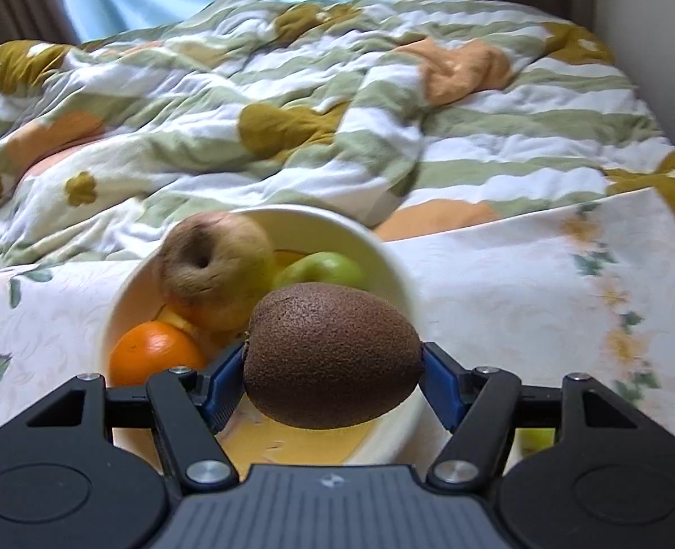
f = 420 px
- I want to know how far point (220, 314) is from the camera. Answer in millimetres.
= 221
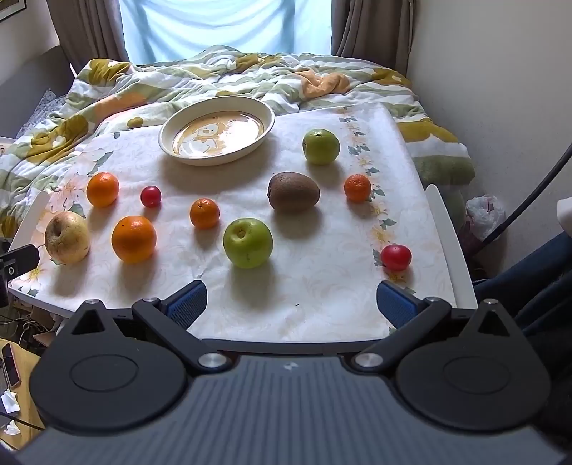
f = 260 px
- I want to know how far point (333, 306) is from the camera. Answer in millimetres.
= 261
